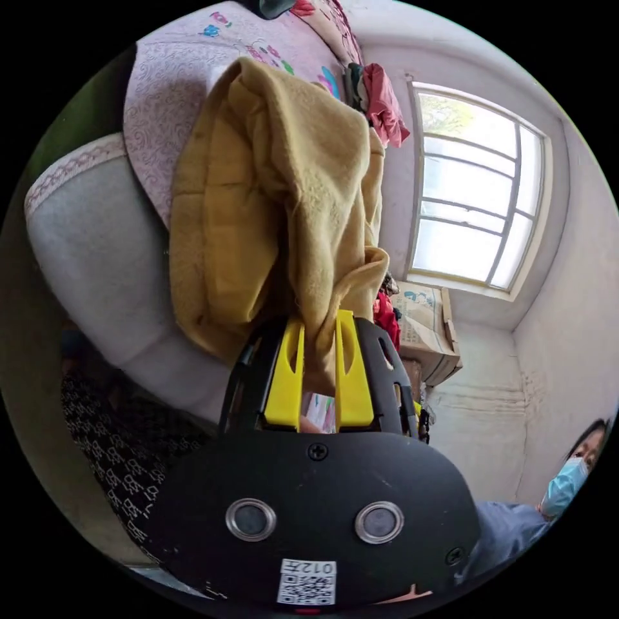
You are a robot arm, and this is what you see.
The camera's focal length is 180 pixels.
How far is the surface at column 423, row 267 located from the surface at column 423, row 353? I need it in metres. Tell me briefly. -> roughly 1.46 meters
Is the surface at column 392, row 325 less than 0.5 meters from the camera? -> No
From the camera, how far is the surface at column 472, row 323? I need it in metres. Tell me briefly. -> Estimated at 2.17 meters.
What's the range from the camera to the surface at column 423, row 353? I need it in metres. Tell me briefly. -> Roughly 1.40 meters.
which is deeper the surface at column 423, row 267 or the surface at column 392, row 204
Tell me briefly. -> The surface at column 423, row 267 is the farther one.
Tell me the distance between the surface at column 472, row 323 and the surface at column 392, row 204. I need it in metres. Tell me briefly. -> 2.19 meters
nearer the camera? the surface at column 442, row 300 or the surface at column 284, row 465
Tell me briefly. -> It looks like the surface at column 284, row 465 is nearer.
